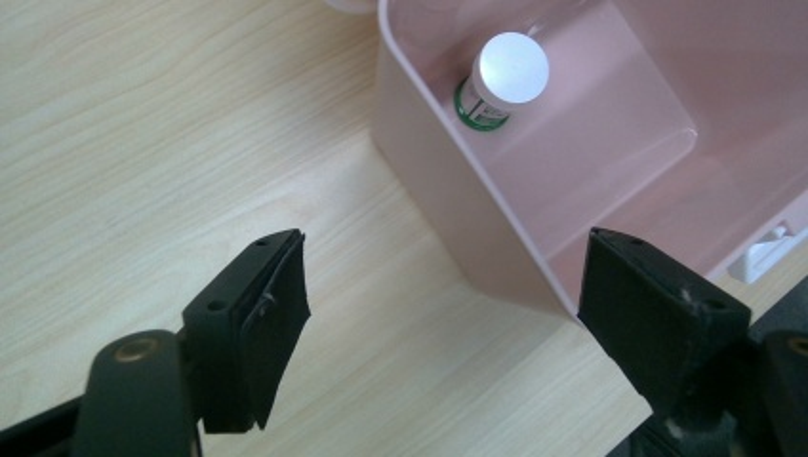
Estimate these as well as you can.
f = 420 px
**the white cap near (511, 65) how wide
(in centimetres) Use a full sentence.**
The real-world width of the white cap near (511, 65) is close to 4.2 cm.

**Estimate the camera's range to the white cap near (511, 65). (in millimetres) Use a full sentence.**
The white cap near (511, 65) appears at a camera distance of 223 mm.

